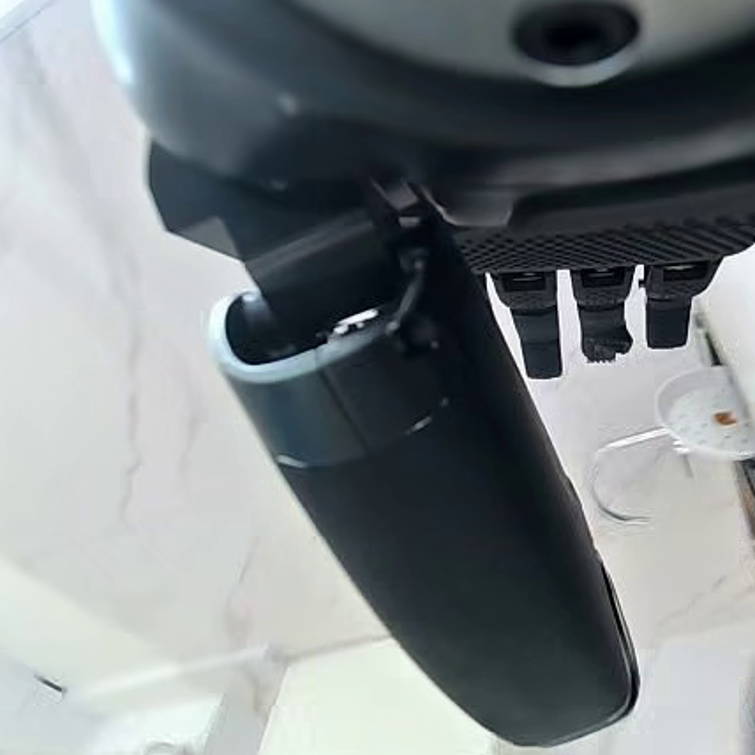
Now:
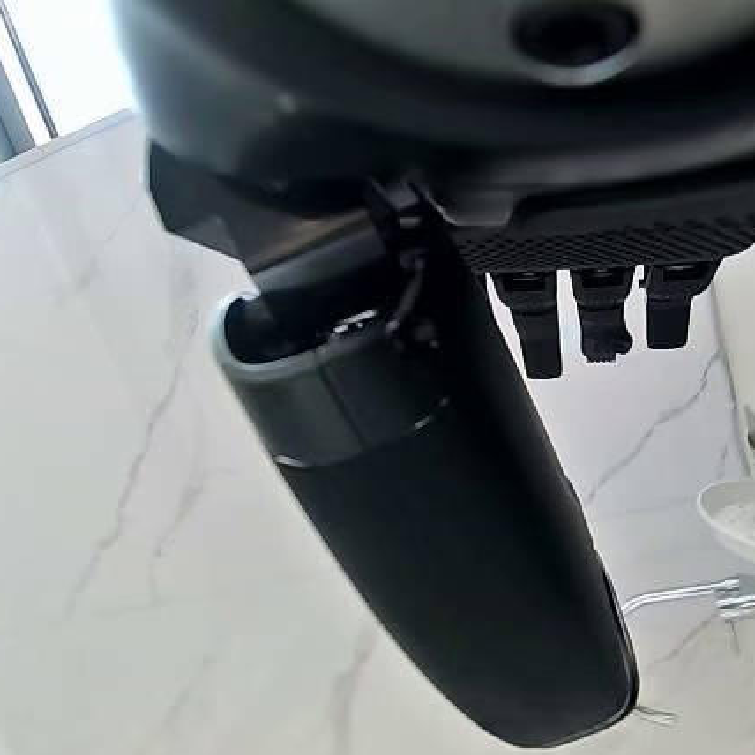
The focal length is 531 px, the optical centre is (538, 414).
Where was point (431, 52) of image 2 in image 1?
on the gripper
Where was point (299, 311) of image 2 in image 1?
on the gripper
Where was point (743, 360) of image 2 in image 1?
hidden
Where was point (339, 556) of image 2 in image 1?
on the gripper
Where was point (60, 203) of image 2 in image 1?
out of view
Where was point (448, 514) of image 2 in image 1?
on the gripper
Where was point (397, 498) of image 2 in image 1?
on the gripper
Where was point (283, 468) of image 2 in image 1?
on the gripper
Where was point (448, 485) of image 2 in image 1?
on the gripper
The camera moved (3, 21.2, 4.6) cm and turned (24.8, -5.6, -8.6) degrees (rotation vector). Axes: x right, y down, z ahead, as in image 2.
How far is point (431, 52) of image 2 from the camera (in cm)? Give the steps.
Match in image 1: it moves with the camera, so can't triangulate
Estimated depth ≈ 4.4 cm
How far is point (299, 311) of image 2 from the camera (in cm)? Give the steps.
Match in image 1: it moves with the camera, so can't triangulate
Estimated depth ≈ 6.2 cm
